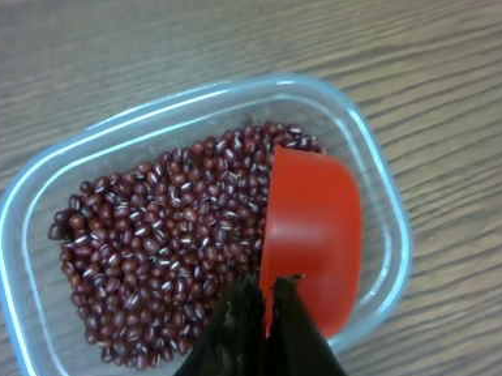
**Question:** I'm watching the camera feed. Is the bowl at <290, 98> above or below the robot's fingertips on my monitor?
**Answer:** above

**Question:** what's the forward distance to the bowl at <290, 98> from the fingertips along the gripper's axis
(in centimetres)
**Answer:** 10.9

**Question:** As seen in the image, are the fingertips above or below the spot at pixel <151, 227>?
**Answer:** below

